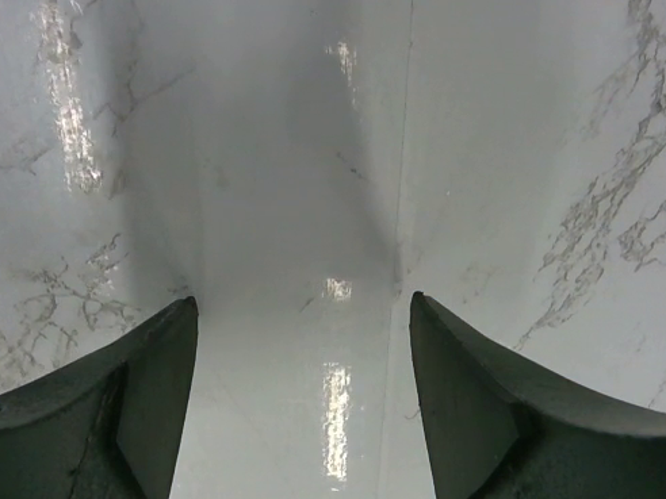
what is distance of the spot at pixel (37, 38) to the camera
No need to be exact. 11 centimetres
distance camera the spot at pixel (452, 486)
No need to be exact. 11 centimetres
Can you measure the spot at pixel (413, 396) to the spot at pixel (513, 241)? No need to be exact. 6 centimetres
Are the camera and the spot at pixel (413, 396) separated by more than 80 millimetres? yep
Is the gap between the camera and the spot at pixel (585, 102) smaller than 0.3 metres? yep
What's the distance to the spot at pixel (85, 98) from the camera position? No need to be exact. 12 centimetres
